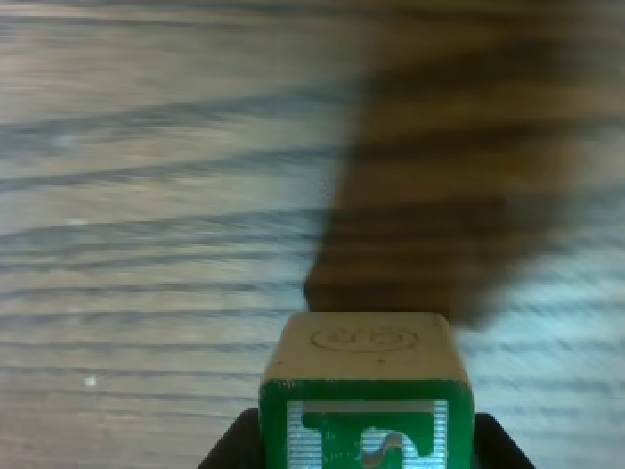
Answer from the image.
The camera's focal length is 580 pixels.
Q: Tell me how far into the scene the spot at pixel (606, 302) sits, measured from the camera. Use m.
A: The depth is 0.098 m.
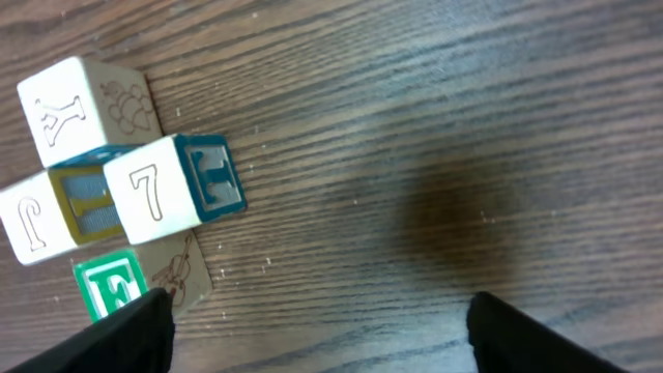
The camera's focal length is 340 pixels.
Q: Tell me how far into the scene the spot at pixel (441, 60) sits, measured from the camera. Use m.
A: The depth is 0.108 m.
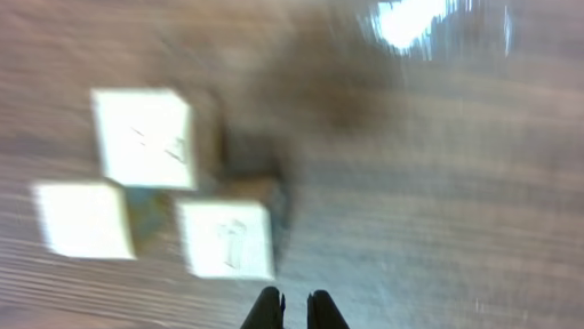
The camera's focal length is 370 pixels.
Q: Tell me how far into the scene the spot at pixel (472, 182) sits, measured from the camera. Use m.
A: The depth is 0.133 m.
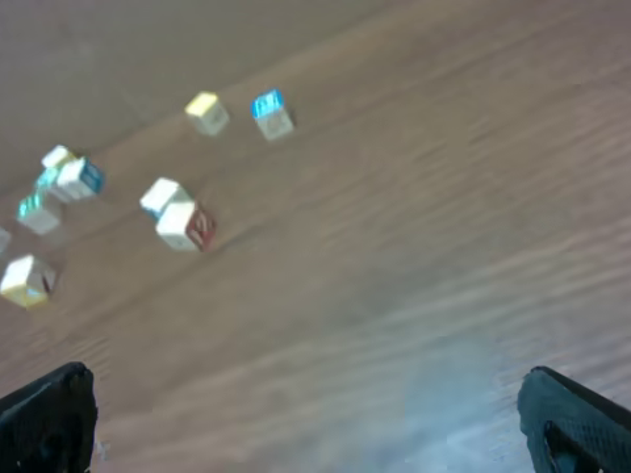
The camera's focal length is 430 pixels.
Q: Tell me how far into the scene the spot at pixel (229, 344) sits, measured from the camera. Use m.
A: The depth is 0.294 m.
